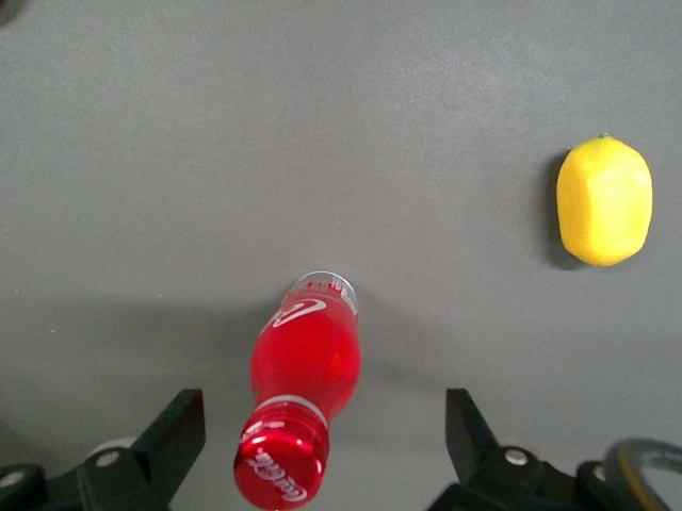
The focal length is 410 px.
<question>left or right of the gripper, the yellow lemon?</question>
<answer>right</answer>
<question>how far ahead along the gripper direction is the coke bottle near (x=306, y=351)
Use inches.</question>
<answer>0.4</answer>
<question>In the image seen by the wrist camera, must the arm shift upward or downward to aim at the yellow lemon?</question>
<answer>up</answer>
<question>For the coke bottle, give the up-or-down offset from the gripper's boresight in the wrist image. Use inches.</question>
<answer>0.6 up</answer>
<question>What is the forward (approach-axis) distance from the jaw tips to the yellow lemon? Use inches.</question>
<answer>4.1</answer>
